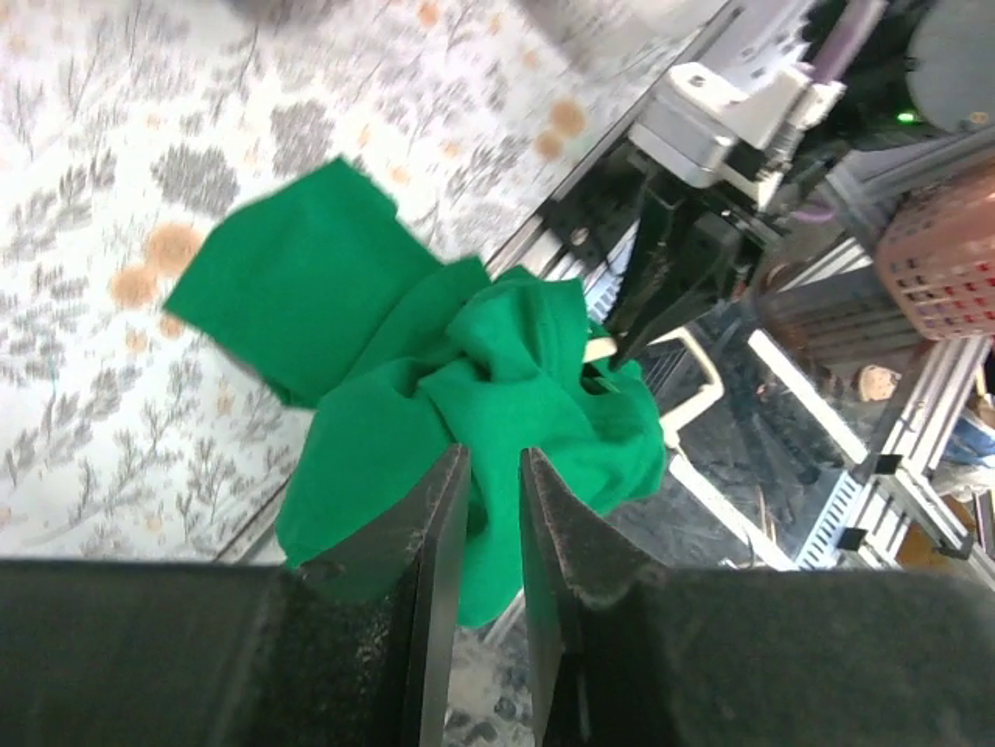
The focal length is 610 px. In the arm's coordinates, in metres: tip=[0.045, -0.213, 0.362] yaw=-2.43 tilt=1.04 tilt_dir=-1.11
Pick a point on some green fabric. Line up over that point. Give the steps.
Green fabric: at (406, 369)
Where the gripper would land: (384, 455)
Offset right in the picture ≈ 0.013 m
Offset up in the picture ≈ 0.040 m
Picture right, in the arm's axes = (cos(yaw), sin(yaw)) = (cos(-2.43), sin(-2.43)) = (-0.757, -0.653)
Picture up, in the arm's axes = (-sin(yaw), cos(yaw)) = (0.653, -0.757)
Move = offset right × picture right + offset up × picture up = 0.013 × (-0.757, -0.653) + 0.040 × (0.653, -0.757) = (0.016, -0.039) m
Goal = tip + move = (0.045, -0.213) + (0.016, -0.039) = (0.061, -0.252) m
Distance to move = √(0.016² + (-0.039)²) = 0.042 m
Lined up before moving (within 0.02 m)? 0.042 ≥ 0.02, so no
